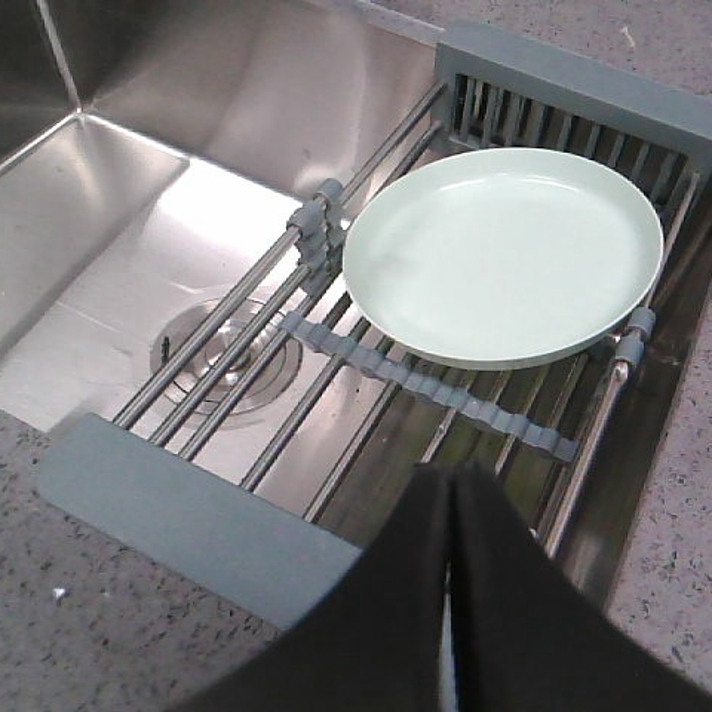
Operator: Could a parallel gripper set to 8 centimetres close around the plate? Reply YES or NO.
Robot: NO.
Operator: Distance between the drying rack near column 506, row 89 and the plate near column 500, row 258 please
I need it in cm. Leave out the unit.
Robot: 12.6
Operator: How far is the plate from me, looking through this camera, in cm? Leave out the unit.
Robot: 43.2
